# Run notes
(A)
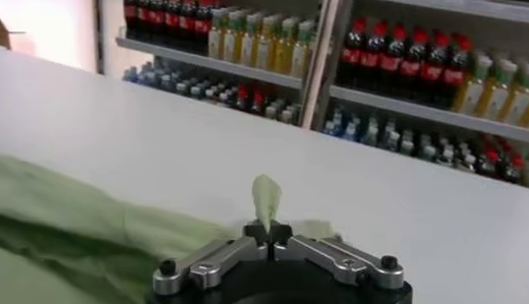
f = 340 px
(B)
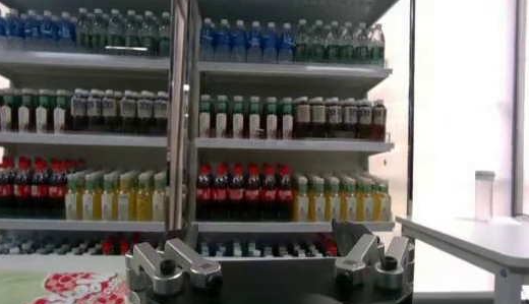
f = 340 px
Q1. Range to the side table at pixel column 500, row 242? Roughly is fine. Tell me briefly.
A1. Estimated at 0.93 m.

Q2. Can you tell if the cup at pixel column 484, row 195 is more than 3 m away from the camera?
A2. Nope

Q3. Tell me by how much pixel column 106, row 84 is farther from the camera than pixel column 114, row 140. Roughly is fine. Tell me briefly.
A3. Just about 0.33 m.

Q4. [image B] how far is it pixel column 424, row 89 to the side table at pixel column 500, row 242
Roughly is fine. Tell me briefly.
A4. Straight line: 1.38 m.

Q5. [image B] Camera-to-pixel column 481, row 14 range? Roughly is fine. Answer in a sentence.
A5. It's roughly 2.17 m from the lens.

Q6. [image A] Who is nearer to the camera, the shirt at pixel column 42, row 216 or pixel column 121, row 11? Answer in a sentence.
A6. The shirt at pixel column 42, row 216 sits closer.

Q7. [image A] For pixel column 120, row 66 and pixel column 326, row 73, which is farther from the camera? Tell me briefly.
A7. Farther: pixel column 120, row 66

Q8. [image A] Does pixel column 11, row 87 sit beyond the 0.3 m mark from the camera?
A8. Yep

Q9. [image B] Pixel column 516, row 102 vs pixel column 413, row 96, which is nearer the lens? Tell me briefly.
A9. Looks like pixel column 413, row 96.

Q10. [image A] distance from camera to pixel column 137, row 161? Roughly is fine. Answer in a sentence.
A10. Pixel column 137, row 161 sits about 0.44 m away.

